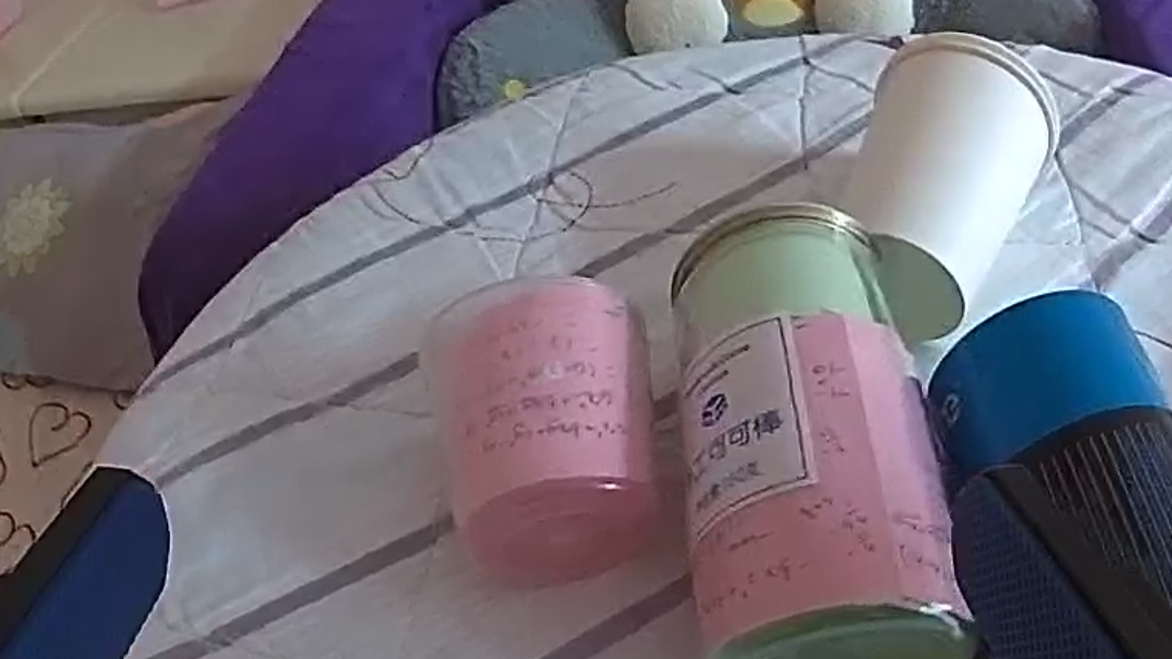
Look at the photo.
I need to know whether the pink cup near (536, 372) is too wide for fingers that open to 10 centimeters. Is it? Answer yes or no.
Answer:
No
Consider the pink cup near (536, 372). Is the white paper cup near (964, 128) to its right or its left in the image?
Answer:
Right
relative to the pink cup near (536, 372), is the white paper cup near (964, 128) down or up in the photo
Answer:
Up
